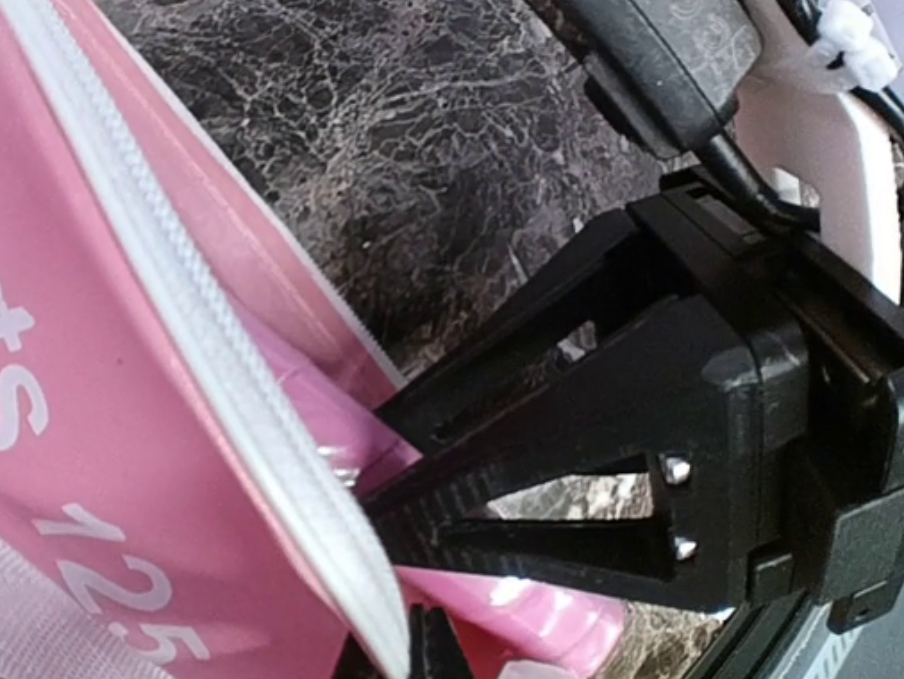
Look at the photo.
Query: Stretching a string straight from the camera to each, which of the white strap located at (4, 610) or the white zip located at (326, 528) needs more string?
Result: The white strap
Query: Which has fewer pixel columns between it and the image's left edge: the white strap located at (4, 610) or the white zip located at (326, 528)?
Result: The white strap
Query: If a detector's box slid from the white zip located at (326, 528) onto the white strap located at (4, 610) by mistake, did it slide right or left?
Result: Left
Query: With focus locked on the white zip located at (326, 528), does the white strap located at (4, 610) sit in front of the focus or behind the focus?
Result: Behind the focus
